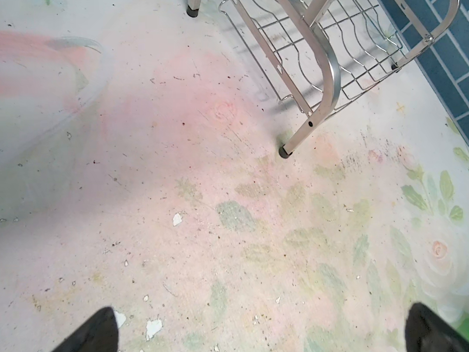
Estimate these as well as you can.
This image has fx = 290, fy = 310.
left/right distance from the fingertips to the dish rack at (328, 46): 0.060 m to the right
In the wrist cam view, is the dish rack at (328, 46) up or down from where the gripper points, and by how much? 0.041 m up
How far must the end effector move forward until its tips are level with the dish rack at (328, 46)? 0.211 m
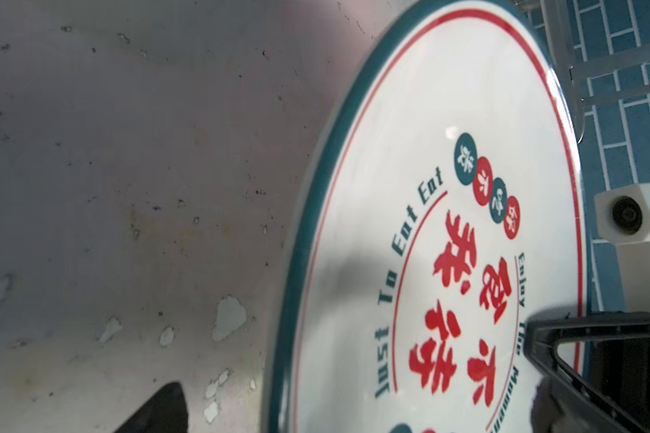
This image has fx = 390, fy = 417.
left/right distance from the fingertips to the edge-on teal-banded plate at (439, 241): 0.029 m to the right
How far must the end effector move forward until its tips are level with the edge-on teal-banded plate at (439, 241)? 0.055 m
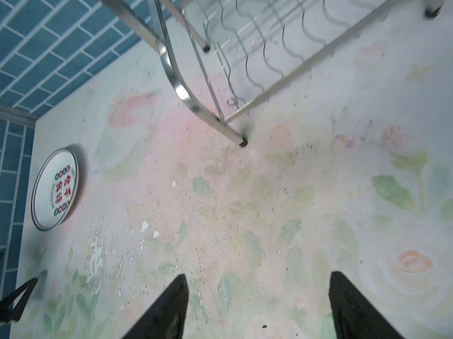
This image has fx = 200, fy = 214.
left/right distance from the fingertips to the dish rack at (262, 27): 0.012 m to the right
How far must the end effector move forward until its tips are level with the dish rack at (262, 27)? 0.390 m
